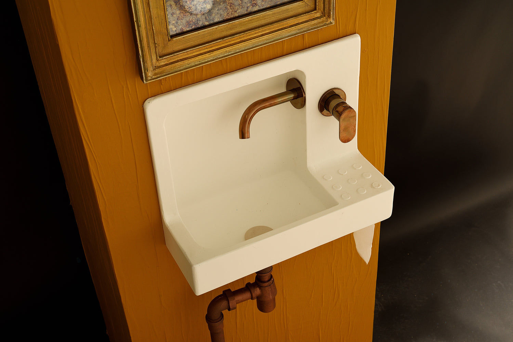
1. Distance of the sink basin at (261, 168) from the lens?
1.67 m
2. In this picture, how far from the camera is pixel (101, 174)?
1.45 m
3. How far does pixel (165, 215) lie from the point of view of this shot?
1.54 m
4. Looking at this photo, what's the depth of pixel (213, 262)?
1.47 m
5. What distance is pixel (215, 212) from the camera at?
1.62 m
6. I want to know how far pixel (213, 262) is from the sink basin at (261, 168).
0.26 m
